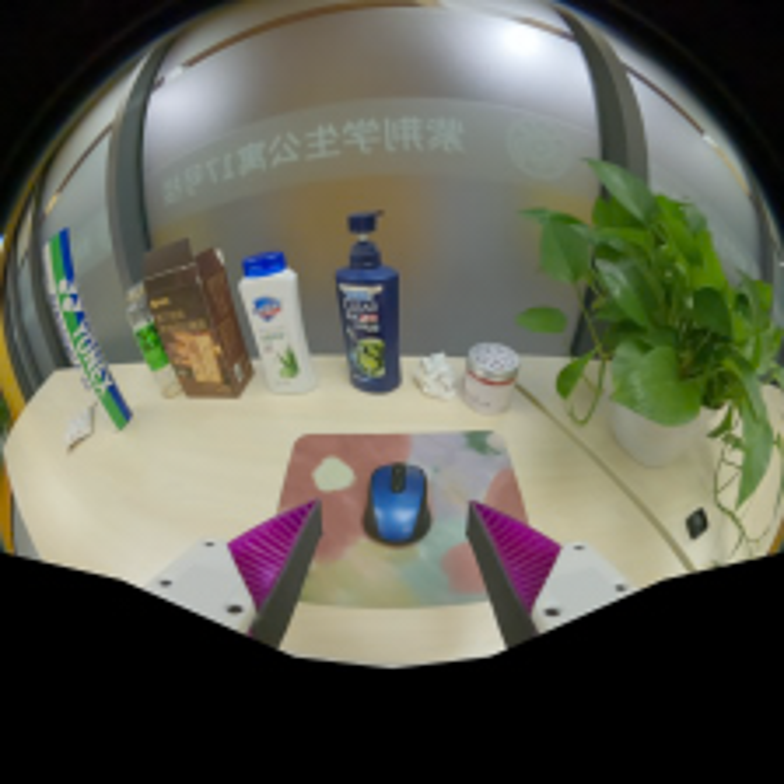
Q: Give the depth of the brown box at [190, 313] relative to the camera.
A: In this image, the depth of the brown box at [190, 313] is roughly 34.0 centimeters.
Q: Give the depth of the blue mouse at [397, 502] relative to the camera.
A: In this image, the depth of the blue mouse at [397, 502] is roughly 26.1 centimeters.
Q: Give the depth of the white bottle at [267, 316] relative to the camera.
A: In this image, the depth of the white bottle at [267, 316] is roughly 36.0 centimeters.
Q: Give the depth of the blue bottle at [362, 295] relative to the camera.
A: In this image, the depth of the blue bottle at [362, 295] is roughly 34.0 centimeters.
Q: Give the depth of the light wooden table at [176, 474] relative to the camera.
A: In this image, the depth of the light wooden table at [176, 474] is roughly 31.9 centimeters.
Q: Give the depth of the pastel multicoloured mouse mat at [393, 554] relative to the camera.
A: In this image, the depth of the pastel multicoloured mouse mat at [393, 554] is roughly 25.2 centimeters.
